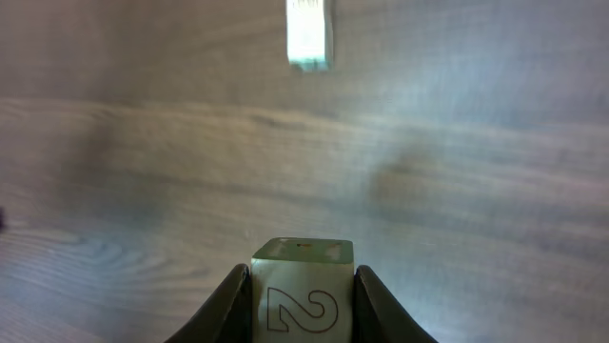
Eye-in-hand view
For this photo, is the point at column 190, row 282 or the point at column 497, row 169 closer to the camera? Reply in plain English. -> The point at column 497, row 169.
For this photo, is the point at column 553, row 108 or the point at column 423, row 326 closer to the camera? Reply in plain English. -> The point at column 553, row 108.
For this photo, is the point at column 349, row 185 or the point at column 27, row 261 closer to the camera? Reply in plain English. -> The point at column 349, row 185.
